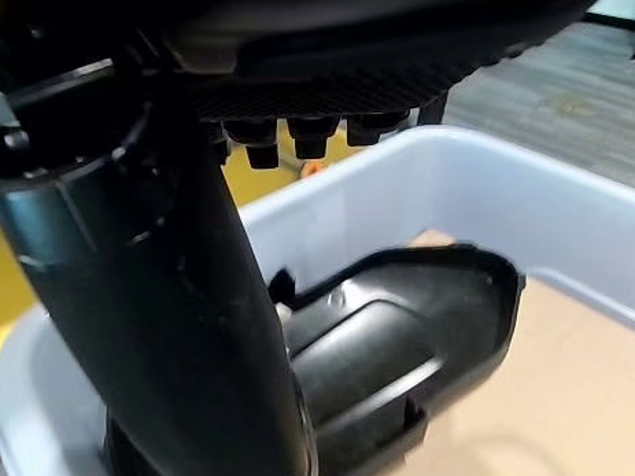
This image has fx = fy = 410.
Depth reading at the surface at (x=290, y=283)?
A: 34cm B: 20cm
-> A
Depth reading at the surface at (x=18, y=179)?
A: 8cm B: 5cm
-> B
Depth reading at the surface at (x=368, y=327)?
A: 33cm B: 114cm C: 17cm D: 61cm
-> A
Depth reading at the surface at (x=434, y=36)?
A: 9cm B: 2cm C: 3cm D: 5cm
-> D
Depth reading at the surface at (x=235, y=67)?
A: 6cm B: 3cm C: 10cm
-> A
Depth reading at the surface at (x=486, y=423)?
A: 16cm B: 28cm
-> B
